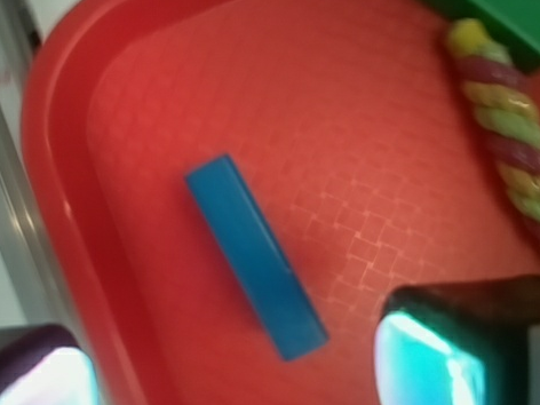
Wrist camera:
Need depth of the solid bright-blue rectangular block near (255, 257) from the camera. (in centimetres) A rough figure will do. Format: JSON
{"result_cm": 13}

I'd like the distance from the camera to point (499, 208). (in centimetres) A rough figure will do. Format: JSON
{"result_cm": 14}

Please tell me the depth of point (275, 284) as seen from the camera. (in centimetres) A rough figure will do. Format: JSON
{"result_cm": 13}

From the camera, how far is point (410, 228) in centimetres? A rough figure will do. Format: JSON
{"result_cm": 14}

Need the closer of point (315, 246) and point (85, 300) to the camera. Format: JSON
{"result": "point (85, 300)"}

